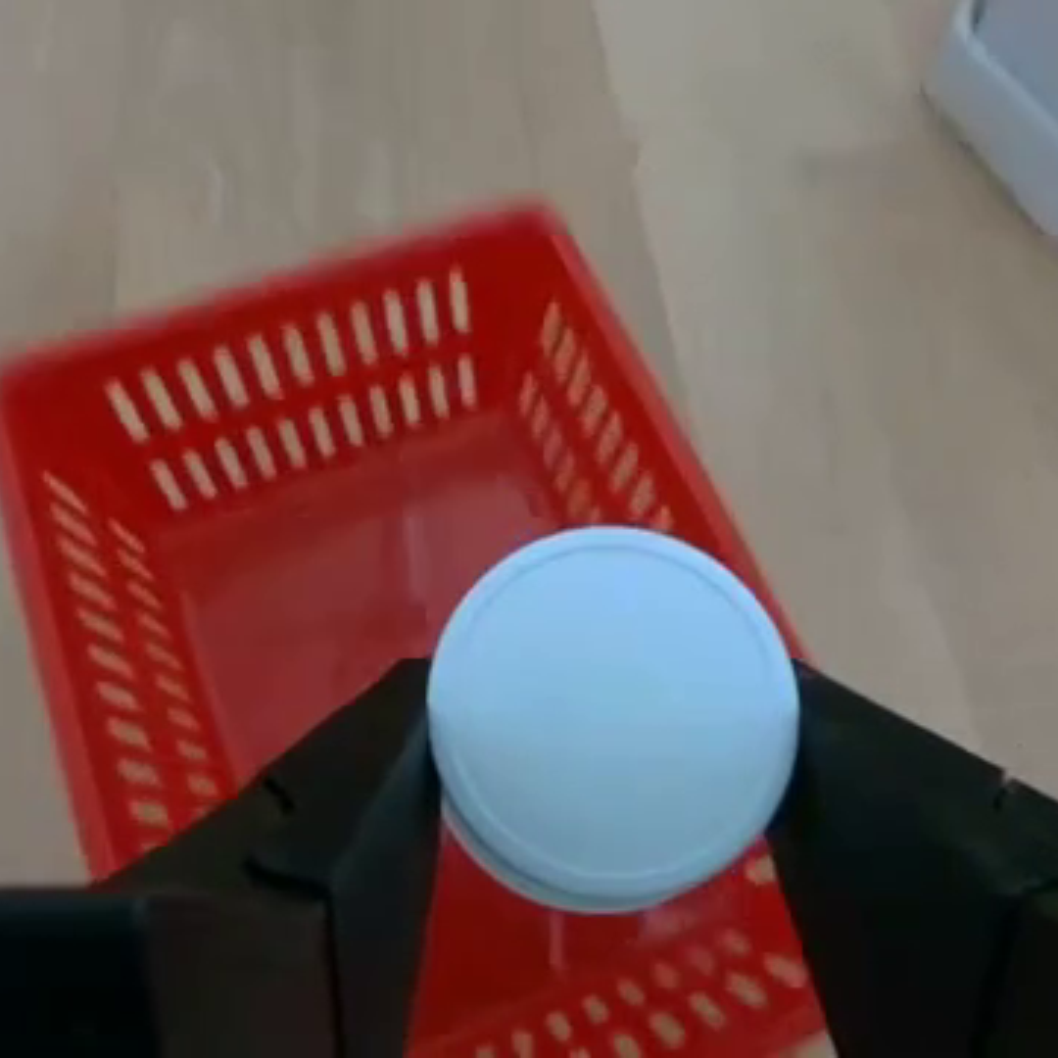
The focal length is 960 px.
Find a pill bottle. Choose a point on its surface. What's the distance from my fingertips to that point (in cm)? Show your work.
Where the fingertips would meet: pixel (595, 700), depth ≈ 10.9 cm
Pill bottle: pixel (612, 715), depth ≈ 8.8 cm
Ahead = object depth - fingertip depth = 8.8 - 10.9 = -2.1 cm
Right of the fingertips ≈ 0.0 cm
Down from the fingertips ≈ -0.2 cm
Total distance = √(ahead² + right² + down²) = √((-2.1)² + 0.0² + (-0.2)²) = 2.1 cm
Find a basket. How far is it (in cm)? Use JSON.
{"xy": [218, 442], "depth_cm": 20.5}
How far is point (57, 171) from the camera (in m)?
0.259
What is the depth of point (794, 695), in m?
0.092
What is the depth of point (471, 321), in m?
0.205
